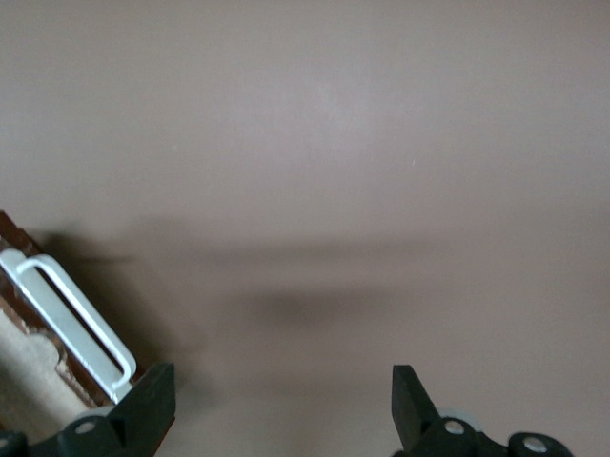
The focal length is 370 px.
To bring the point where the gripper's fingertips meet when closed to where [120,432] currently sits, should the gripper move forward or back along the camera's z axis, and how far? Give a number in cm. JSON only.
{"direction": "back", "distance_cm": 5.4}

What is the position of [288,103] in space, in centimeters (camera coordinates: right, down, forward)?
(-2.6, -17.7, 50.0)

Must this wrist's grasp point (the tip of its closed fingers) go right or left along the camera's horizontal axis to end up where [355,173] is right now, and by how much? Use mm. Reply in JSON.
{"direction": "right", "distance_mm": 78}

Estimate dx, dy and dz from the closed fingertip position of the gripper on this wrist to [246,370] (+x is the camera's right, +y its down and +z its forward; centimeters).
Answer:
(-8.5, 16.6, 42.3)

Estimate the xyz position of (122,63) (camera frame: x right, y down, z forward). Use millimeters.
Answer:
(-251, -231, 497)

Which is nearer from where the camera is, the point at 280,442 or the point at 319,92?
the point at 319,92

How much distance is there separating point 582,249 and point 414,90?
1.095 ft

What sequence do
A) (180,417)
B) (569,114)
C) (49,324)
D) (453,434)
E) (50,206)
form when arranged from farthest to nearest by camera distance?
(180,417)
(50,206)
(569,114)
(49,324)
(453,434)

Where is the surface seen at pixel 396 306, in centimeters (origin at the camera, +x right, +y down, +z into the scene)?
(13.3, 10.9, 55.6)

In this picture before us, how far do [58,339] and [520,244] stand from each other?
602mm

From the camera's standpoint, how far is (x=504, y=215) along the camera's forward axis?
52.1 cm

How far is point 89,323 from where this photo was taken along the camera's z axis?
41.2cm

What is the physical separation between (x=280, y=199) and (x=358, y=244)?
130mm

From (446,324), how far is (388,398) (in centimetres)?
15.3

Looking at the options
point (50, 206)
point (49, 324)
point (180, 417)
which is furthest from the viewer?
point (180, 417)

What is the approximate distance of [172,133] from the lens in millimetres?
514

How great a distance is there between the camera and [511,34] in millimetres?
472

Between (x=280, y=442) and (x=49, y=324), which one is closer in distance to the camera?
(x=49, y=324)

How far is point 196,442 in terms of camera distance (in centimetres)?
61.7

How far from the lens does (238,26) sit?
18.97 inches

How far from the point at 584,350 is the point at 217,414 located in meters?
0.58

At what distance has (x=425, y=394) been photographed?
0.12 metres

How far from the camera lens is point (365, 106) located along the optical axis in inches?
19.58

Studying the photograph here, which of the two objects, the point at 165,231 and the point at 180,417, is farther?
the point at 180,417

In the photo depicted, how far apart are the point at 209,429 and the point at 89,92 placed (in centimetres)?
54.9

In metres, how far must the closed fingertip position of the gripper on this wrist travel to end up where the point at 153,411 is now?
0.06

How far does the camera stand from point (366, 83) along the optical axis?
0.49 m
